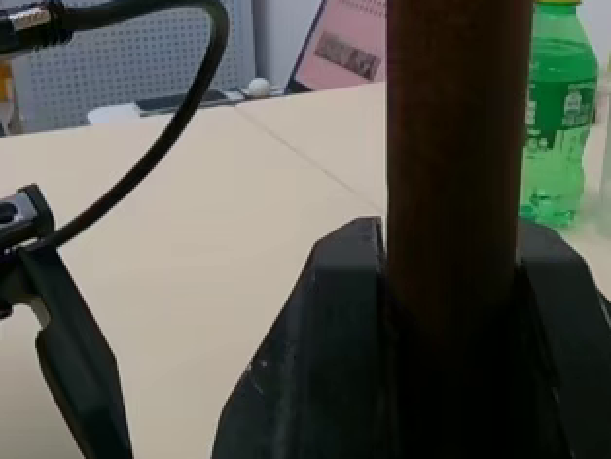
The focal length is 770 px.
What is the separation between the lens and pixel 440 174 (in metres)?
0.07

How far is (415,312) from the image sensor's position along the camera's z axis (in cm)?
7.1

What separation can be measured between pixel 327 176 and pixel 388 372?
517 mm

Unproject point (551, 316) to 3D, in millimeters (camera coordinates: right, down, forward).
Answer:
(22, 8, 67)

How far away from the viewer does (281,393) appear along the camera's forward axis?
6.4 centimetres

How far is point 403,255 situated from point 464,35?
0.068 feet

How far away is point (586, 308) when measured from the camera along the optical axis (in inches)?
2.70

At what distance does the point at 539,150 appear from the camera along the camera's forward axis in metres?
0.46

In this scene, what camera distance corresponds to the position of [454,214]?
0.219ft

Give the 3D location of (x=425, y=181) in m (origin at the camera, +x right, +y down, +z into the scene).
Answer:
(0.010, -0.004, 0.066)

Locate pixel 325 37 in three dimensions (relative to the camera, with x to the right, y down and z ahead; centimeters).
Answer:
(3.1, -29.5, 116.1)

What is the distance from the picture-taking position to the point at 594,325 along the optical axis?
6.7 cm

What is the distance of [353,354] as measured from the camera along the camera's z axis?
0.07 meters

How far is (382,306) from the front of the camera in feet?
0.24
